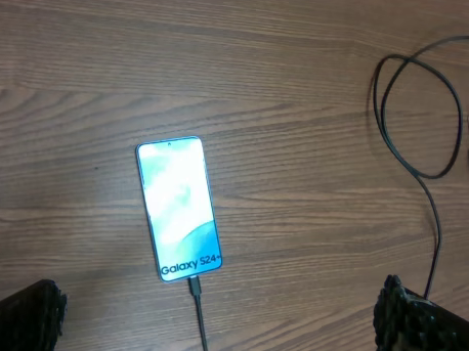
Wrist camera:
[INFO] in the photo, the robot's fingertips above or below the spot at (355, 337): Above.
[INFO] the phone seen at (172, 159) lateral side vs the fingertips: Left.
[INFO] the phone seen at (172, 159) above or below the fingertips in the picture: Above.
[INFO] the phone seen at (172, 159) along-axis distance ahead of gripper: 282 mm.
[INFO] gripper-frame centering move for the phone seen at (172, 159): Left: 59 mm, then down: 72 mm.
